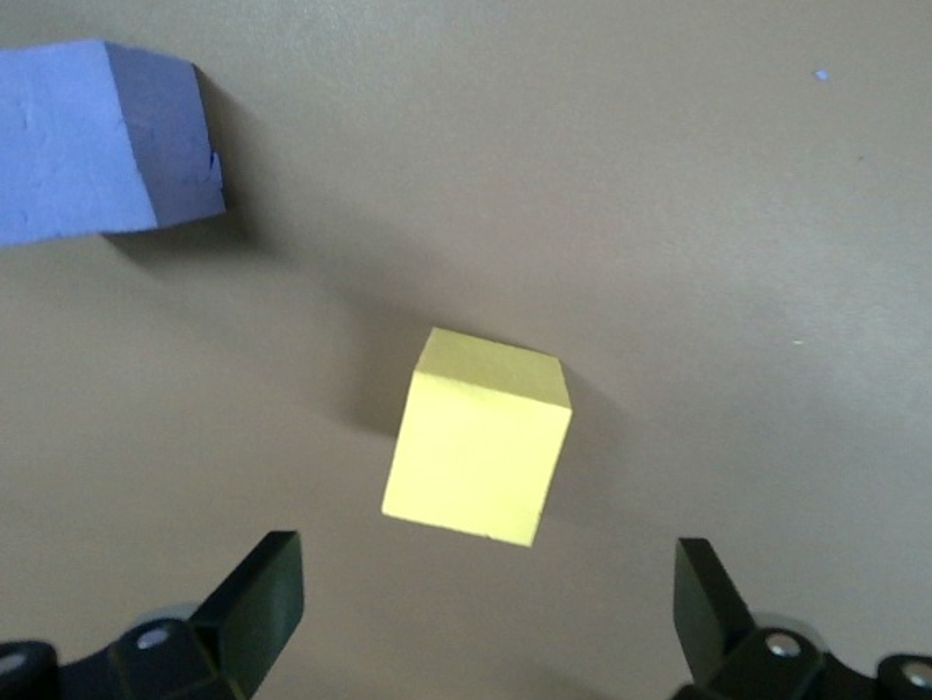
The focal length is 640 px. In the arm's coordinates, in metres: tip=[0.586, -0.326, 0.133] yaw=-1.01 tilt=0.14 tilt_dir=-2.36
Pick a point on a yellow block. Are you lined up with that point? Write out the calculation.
Yellow block: at (488, 405)
Spot straight below the gripper: (495, 450)
Offset right in the image: about -0.002 m
Offset up in the image: about 0.018 m
Image right, in the arm's axes = (cos(yaw), sin(yaw)) = (cos(-1.01), sin(-1.01)) = (0.532, -0.847)
Image up, in the arm's axes = (-sin(yaw), cos(yaw)) = (0.847, 0.532)
Move = offset right * image right + offset up * image up = -0.002 * (0.532, -0.847) + 0.018 * (0.847, 0.532) = (0.014, 0.011) m
Goal = tip + move = (0.586, -0.326) + (0.014, 0.011) = (0.600, -0.315) m
Distance to move = sqrt(0.014^2 + 0.011^2) = 0.018 m
Lined up (within 0.02 m)? 0.018 < 0.02, so yes
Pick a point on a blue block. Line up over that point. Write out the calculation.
Blue block: at (104, 130)
Spot straight below the gripper: (495, 450)
Offset right in the image: about -0.128 m
Offset up in the image: about 0.117 m
Image right, in the arm's axes = (cos(yaw), sin(yaw)) = (cos(-1.01), sin(-1.01)) = (0.532, -0.847)
Image up, in the arm's axes = (-sin(yaw), cos(yaw)) = (0.847, 0.532)
Move = offset right * image right + offset up * image up = -0.128 * (0.532, -0.847) + 0.117 * (0.847, 0.532) = (0.031, 0.171) m
Goal = tip + move = (0.586, -0.326) + (0.031, 0.171) = (0.617, -0.155) m
Distance to move = sqrt(0.031^2 + 0.171^2) = 0.174 m
Lined up before moving (within 0.02 m)? 0.174 >= 0.02, so no
